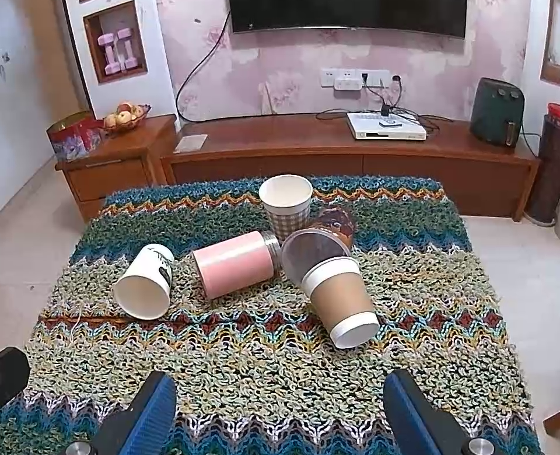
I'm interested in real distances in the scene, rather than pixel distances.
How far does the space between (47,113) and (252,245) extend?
2923 millimetres

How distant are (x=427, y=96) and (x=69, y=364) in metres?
1.83

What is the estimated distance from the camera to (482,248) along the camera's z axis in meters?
1.42

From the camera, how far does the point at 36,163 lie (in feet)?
7.68

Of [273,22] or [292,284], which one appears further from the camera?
[273,22]

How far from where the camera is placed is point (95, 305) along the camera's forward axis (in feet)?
1.50

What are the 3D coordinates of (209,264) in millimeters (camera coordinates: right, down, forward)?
(-84, 43, 418)

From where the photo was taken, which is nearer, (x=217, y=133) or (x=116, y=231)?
(x=116, y=231)

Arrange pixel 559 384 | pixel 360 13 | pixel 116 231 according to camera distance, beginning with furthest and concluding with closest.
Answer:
1. pixel 360 13
2. pixel 559 384
3. pixel 116 231

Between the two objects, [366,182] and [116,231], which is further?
[366,182]

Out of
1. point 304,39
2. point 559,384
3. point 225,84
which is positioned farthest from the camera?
point 225,84

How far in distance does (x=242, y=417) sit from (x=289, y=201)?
0.27m

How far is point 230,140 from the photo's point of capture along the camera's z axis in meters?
1.57

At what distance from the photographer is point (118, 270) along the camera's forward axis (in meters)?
0.51

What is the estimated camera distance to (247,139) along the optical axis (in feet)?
5.11

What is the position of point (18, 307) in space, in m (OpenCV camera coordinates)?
(-1.237, 0.325, 1.345)

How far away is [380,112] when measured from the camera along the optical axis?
163.1cm

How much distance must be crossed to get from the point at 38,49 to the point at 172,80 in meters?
1.68

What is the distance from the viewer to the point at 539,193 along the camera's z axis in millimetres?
1479

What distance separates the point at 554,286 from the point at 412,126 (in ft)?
3.10

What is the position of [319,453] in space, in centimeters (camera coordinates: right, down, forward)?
(3.8, 20.9, 28.7)

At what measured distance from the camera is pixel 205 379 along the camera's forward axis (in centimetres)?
35.9

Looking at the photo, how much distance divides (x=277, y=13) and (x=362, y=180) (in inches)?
46.15
